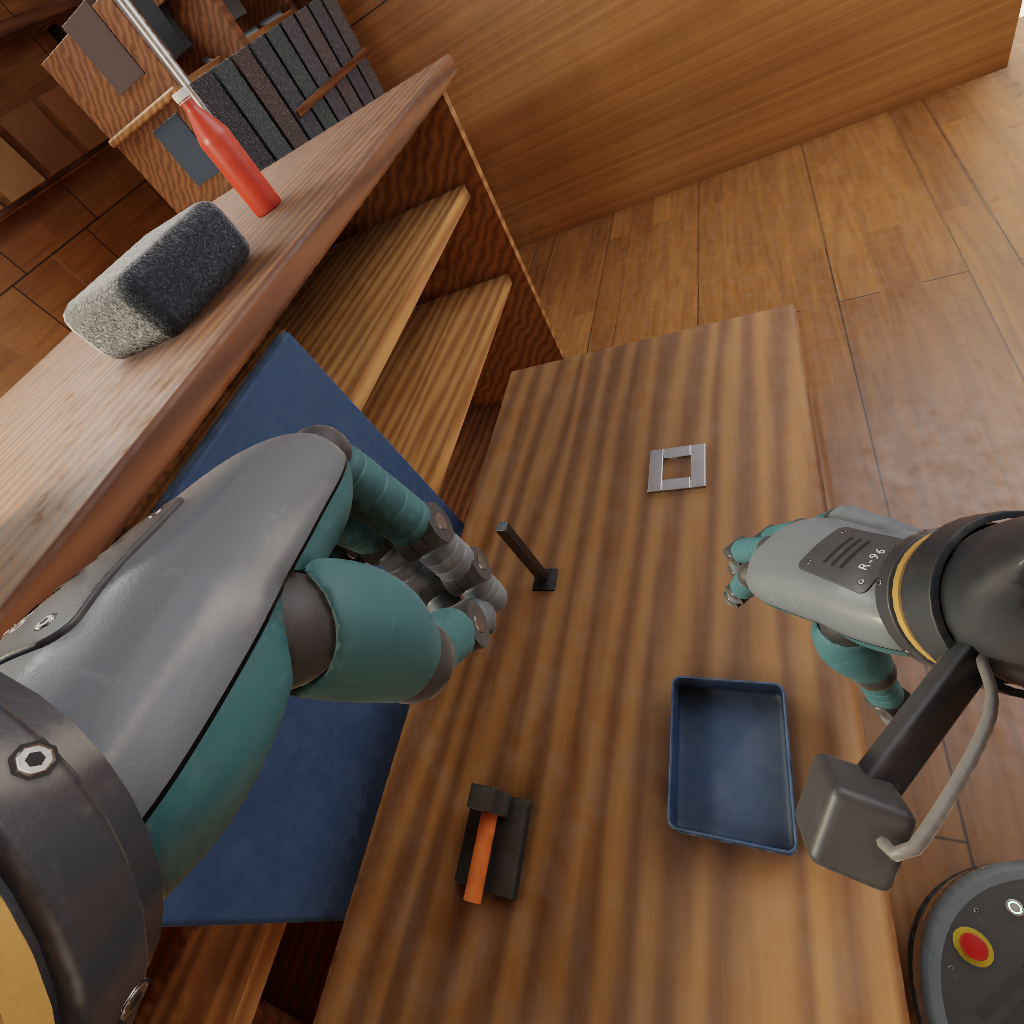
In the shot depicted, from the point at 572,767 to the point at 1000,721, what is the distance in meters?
1.075

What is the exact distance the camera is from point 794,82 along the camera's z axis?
249.1 centimetres

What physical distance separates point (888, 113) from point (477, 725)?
11.517 ft

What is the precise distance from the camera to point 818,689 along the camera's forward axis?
0.558 meters

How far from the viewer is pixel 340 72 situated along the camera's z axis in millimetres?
2409

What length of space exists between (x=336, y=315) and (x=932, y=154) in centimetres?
267.1

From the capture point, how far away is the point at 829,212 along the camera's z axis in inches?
88.99

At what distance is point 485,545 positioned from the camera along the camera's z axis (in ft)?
2.970

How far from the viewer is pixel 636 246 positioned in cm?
282.1

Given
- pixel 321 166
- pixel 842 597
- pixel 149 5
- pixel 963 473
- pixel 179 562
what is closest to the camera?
pixel 179 562

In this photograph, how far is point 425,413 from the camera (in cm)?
152.1

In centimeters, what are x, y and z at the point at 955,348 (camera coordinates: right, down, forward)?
(143.6, -52.9, 160.6)

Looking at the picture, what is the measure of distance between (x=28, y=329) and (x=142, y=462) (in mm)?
2916

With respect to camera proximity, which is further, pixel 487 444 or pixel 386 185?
pixel 487 444

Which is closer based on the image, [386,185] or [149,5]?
[386,185]

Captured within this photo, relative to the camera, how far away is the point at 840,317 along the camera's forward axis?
6.183ft

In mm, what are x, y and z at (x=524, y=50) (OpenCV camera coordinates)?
(66, -2422, 2603)

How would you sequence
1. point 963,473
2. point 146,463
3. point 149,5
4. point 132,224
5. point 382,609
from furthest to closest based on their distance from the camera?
1. point 132,224
2. point 149,5
3. point 963,473
4. point 146,463
5. point 382,609

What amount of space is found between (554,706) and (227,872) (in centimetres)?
49.5

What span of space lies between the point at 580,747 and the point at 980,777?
3.286ft

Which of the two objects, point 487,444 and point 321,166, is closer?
point 321,166

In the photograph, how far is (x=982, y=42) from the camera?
2.252m

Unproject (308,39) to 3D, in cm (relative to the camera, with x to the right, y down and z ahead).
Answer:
(-93.3, -216.6, 227.3)
